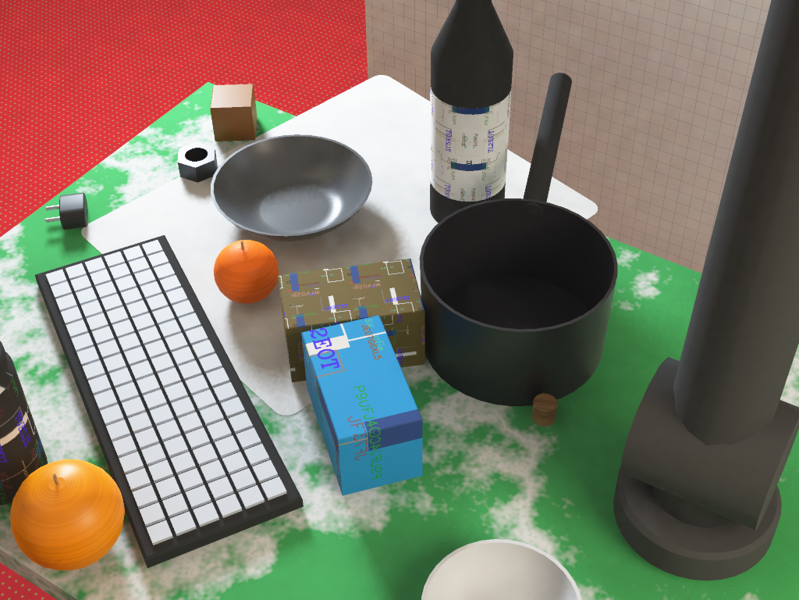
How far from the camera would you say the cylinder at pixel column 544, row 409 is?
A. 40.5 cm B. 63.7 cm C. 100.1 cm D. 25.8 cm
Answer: C
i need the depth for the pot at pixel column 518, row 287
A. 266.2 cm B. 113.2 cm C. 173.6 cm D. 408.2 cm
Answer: B
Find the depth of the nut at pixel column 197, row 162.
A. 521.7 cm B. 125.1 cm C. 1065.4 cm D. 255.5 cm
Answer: B
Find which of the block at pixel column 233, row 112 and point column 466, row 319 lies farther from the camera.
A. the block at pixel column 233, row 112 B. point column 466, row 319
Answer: A
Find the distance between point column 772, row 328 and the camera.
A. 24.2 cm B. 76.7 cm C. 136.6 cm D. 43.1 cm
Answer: B
